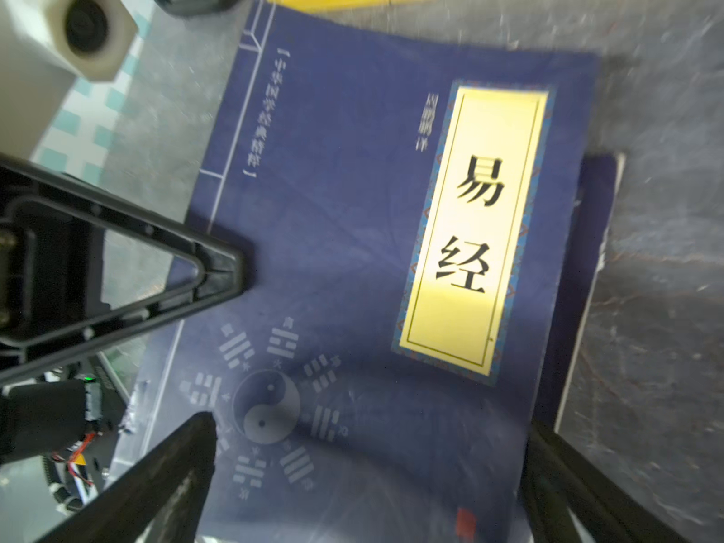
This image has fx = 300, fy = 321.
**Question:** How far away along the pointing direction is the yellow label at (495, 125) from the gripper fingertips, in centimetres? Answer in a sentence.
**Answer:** Counting only the direction the gripper points, the yellow label at (495, 125) is ahead of the jaw tips by 5.3 cm.

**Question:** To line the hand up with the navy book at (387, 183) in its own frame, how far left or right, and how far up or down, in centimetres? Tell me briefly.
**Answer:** Move the gripper 0.7 cm right and 6.3 cm up.

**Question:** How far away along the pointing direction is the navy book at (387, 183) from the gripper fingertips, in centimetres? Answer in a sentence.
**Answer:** Counting only the direction the gripper points, the navy book at (387, 183) is ahead of the jaw tips by 4.6 cm.

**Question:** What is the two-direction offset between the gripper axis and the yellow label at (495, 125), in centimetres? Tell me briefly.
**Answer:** Shift 4.5 cm right and 8.1 cm up.

